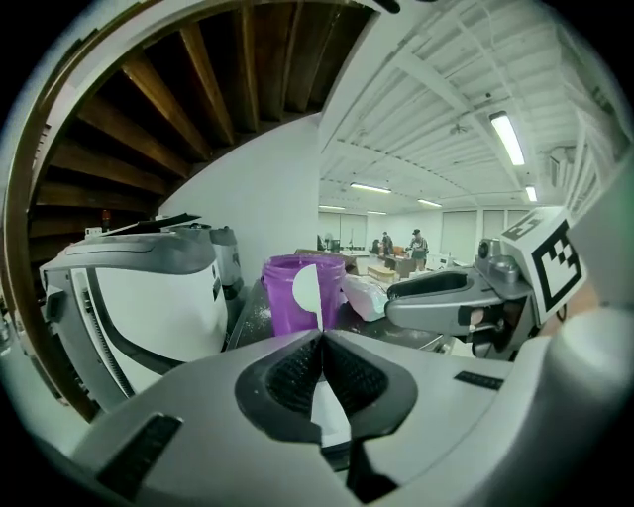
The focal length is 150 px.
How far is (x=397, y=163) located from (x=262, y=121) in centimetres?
255.1

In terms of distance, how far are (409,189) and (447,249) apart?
7.691ft

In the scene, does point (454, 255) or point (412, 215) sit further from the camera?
point (412, 215)

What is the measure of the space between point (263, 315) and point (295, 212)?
1450 millimetres

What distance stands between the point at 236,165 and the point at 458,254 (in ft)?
19.126

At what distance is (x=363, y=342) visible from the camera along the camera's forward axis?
0.088m

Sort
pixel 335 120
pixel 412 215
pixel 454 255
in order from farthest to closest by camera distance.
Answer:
1. pixel 412 215
2. pixel 454 255
3. pixel 335 120

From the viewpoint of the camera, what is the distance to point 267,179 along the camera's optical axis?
1436 mm

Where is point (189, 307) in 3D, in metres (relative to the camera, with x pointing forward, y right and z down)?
(0.322, -0.350, 0.142)

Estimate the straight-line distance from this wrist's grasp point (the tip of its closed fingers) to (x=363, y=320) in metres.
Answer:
0.315

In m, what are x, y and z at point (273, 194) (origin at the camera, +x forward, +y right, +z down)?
(1.507, -0.481, -0.654)

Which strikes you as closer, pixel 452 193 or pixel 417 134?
pixel 417 134

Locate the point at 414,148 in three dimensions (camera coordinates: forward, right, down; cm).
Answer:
(189.3, 156.3, -175.9)

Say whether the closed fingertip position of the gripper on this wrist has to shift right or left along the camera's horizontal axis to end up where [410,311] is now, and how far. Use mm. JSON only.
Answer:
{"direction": "right", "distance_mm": 73}

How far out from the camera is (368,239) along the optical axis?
5.183 metres

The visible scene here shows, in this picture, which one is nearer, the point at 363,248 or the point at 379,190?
the point at 379,190

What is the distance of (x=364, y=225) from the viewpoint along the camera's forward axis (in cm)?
510.2

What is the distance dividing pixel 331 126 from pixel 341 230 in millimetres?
3669

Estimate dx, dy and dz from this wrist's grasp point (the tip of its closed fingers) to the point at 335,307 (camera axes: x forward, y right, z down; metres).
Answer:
(0.177, 0.025, 0.050)

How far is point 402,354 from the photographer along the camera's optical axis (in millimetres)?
62

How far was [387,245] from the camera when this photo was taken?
14.792 feet

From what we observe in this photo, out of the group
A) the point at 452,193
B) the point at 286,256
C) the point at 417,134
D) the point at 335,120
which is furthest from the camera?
the point at 452,193

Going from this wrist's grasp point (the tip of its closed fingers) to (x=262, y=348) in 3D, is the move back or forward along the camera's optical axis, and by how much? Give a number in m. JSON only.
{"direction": "back", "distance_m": 0.037}

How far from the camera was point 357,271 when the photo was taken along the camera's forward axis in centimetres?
121.3

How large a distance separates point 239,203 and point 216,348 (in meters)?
1.394

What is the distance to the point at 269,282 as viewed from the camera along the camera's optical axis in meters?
0.249

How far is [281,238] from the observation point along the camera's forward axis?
167.6 centimetres
